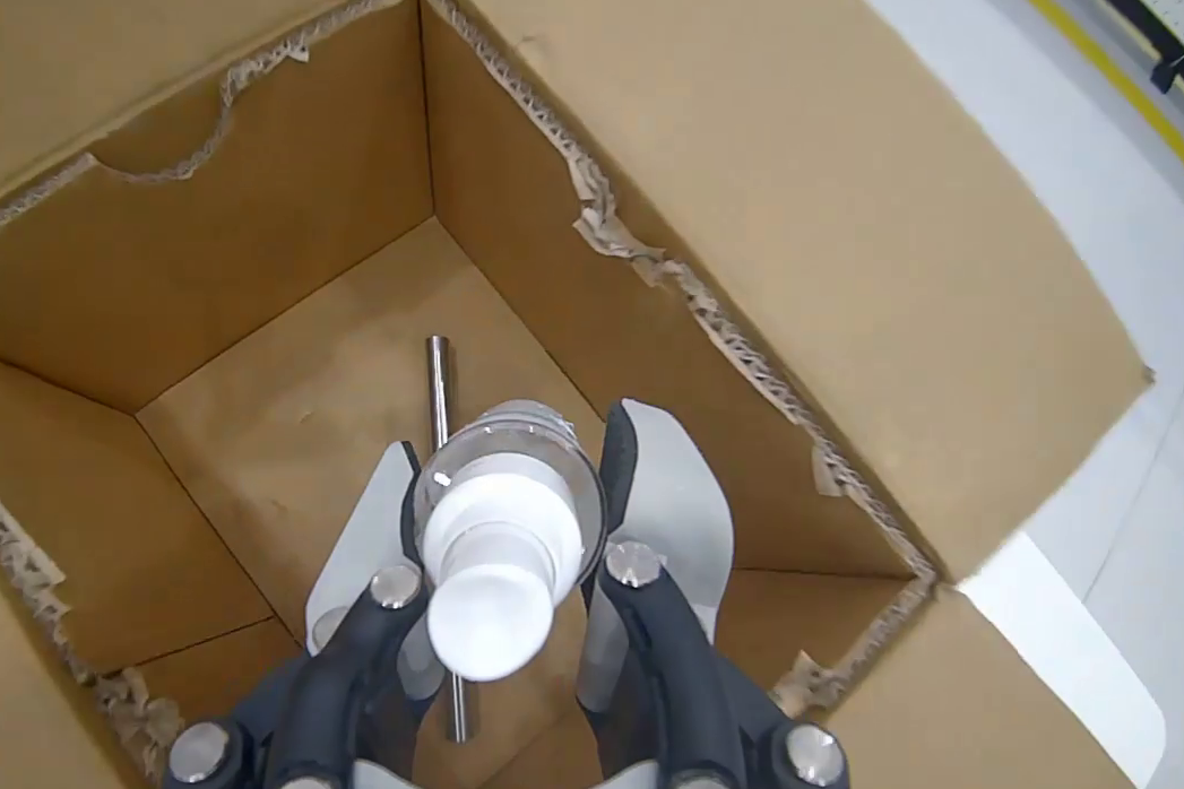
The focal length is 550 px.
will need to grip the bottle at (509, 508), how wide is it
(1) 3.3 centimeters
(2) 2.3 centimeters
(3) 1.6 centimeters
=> (1) 3.3 centimeters
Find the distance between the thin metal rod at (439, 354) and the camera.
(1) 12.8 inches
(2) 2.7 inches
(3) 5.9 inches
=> (1) 12.8 inches
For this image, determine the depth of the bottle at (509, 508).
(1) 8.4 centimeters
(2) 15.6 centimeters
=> (1) 8.4 centimeters
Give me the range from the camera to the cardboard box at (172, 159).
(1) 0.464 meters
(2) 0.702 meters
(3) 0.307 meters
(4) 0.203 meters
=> (4) 0.203 meters
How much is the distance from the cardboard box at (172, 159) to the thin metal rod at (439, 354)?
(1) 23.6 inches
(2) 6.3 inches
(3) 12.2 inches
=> (2) 6.3 inches
